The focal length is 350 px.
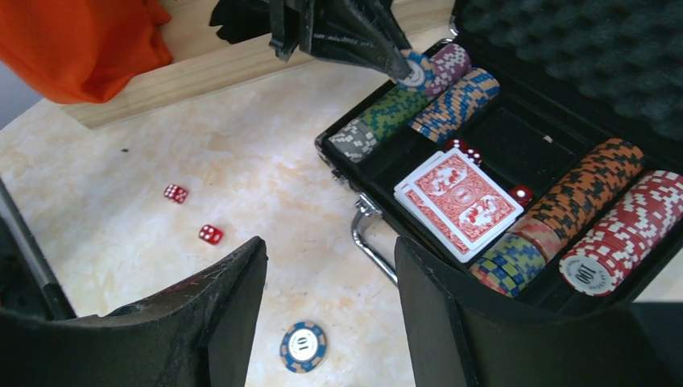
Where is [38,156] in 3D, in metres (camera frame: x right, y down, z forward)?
(-0.438, -0.056, 0.496)

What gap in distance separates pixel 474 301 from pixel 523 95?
341 mm

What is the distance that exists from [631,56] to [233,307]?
0.358 meters

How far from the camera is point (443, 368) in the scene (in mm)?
85

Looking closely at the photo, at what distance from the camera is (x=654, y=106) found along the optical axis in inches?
11.38

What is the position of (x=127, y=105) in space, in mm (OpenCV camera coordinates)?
(-293, -124, 471)

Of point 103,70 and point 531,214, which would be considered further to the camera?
point 103,70

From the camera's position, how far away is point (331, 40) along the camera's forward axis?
25.6cm

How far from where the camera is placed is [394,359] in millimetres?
300

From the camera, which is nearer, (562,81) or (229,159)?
(562,81)

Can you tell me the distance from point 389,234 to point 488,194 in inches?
3.95

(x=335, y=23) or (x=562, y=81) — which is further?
(x=562, y=81)

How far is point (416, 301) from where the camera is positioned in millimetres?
111

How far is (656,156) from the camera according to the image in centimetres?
29.3

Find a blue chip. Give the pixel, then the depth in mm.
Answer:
(303, 347), 313 mm

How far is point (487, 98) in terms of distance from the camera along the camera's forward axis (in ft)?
1.179

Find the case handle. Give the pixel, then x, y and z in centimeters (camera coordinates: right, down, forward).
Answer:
(376, 258), at (3.3, 6.0, 33.2)

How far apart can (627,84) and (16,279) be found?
659mm

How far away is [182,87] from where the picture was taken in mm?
463
